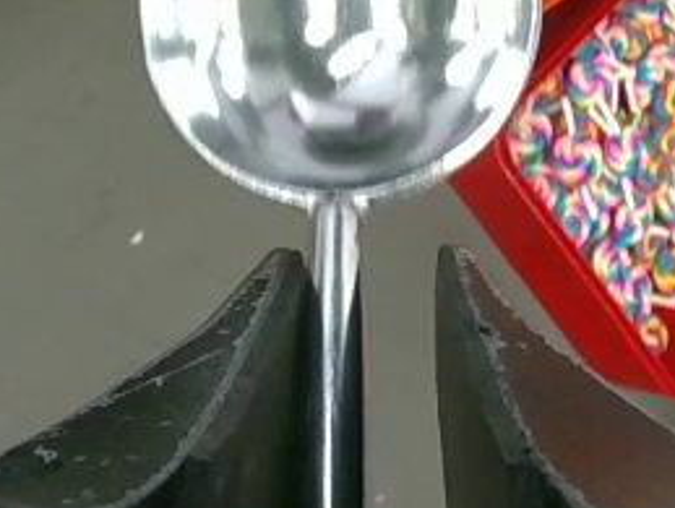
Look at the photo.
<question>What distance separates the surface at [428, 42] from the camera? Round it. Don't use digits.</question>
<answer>Thirteen centimetres.</answer>
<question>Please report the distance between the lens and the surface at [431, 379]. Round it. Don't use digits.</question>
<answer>Fifty-one centimetres.</answer>
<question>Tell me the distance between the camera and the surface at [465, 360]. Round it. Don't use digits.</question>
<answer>Ten centimetres.</answer>
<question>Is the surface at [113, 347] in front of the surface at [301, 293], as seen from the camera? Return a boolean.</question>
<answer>False</answer>
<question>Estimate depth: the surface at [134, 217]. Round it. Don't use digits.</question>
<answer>Forty-four centimetres.</answer>
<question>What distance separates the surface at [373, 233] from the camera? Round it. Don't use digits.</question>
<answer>Forty-nine centimetres.</answer>
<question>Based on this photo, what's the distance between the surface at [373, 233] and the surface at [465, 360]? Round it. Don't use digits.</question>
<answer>Thirty-nine centimetres.</answer>
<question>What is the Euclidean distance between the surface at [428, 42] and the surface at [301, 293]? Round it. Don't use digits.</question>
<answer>Four centimetres.</answer>
